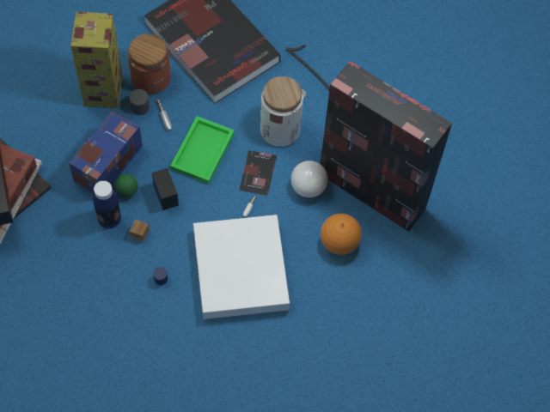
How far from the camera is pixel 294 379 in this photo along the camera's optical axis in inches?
81.23

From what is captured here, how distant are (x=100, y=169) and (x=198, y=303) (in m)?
0.30

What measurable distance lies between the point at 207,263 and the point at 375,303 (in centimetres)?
30.4

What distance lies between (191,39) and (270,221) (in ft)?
1.37

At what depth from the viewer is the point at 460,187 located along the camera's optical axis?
2.24 m

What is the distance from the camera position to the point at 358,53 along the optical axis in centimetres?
236.6

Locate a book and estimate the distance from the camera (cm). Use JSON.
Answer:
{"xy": [213, 44], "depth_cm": 233.4}

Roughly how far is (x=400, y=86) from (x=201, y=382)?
70.2 centimetres

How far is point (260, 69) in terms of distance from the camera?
2.33 metres

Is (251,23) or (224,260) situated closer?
(224,260)

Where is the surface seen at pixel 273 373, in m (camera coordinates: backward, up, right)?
(-2.067, -0.286, -0.002)

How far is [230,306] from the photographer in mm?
2086

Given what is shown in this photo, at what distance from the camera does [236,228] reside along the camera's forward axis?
2153 millimetres

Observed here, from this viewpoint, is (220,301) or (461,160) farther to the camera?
(461,160)

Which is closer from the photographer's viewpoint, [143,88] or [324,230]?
[324,230]

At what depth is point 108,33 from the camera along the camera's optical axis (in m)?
2.13

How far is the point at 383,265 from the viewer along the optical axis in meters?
2.16

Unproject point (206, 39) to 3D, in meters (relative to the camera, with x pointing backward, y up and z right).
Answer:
(-2.338, 0.321, -0.132)
